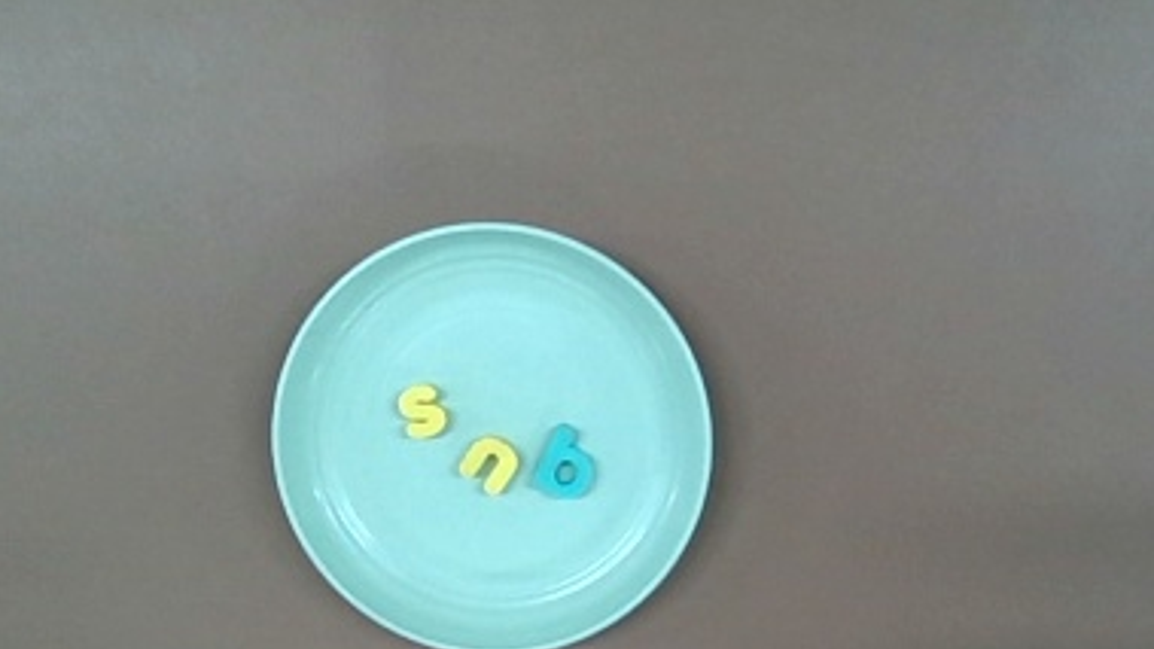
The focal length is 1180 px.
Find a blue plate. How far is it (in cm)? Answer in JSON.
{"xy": [534, 336], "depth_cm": 54.4}
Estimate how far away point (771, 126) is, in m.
0.530
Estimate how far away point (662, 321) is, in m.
0.527
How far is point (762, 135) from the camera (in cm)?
53.1
